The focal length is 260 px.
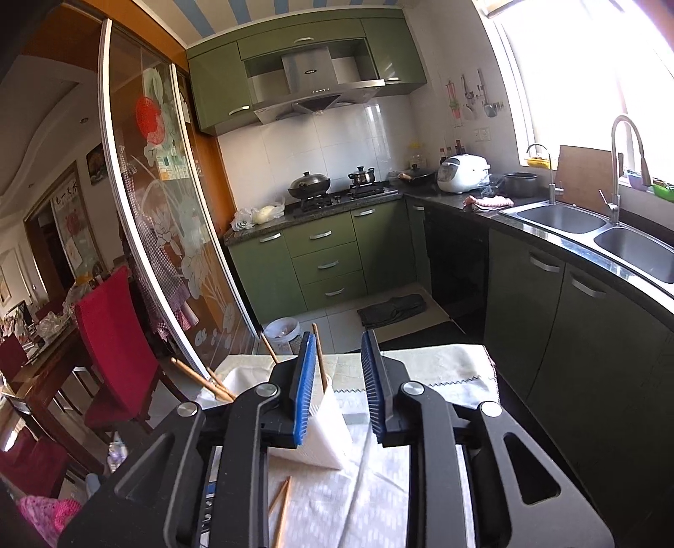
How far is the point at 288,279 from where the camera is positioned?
1.790 m

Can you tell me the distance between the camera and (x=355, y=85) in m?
1.381

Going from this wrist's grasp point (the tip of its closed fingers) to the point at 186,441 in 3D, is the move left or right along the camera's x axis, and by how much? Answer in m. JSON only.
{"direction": "left", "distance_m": 0.043}

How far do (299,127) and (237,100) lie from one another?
60.5 cm

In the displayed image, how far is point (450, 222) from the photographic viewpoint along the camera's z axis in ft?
3.772

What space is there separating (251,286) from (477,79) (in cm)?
207.5

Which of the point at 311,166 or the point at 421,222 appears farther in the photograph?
the point at 311,166

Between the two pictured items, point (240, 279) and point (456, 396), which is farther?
point (240, 279)

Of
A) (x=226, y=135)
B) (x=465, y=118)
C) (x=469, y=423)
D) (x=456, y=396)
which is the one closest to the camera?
(x=469, y=423)

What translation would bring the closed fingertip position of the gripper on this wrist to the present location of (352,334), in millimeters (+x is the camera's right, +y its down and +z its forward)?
(120, 342, 1581)

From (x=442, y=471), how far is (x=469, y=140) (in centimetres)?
192.5

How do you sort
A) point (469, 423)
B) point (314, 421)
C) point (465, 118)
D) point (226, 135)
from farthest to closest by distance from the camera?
point (226, 135) > point (465, 118) > point (314, 421) > point (469, 423)

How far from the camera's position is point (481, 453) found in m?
0.053

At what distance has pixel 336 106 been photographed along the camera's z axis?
1.798 meters

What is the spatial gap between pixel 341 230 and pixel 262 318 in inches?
34.55

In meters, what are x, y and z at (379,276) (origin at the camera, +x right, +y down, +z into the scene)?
(0.324, -0.012, 1.874)

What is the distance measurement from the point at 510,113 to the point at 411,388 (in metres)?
1.618

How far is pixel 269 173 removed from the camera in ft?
6.474

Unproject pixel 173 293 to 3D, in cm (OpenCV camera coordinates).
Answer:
(-67.5, 6.2, 93.9)

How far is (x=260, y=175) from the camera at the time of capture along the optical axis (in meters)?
1.968

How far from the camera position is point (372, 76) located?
1.502 metres

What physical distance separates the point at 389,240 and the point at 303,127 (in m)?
1.161

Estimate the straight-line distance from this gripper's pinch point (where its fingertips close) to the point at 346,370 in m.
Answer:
0.376

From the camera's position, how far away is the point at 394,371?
3.53 inches

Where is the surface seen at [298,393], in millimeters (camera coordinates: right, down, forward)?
(-12, 38, 79)

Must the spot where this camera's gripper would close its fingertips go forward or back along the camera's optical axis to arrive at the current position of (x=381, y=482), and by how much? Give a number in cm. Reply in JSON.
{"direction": "forward", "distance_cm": 12.9}

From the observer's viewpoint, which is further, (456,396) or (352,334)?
(352,334)
